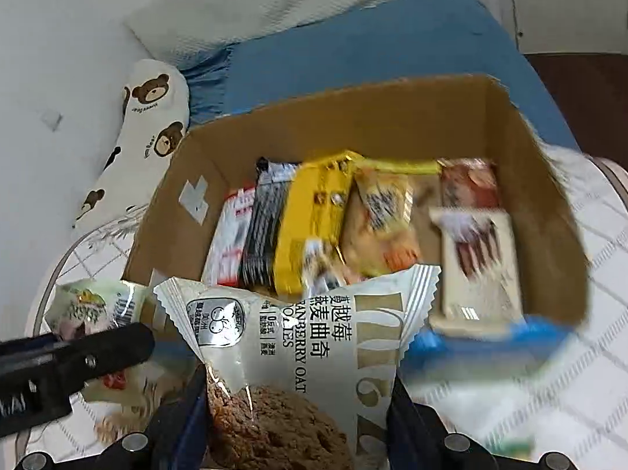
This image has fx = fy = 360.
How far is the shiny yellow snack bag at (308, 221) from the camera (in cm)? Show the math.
Physical size ≈ 6.0 cm
Edge pixels: (283, 214), (341, 230)
Size in pixels = √((341 − 283)² + (230 − 214)²) = 60 px
Depth = focal length × physical size / size in pixels = 360 × 6.0 / 60 = 36.0 cm
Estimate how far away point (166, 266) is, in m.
0.333
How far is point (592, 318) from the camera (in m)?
0.227
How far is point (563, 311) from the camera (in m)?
0.181
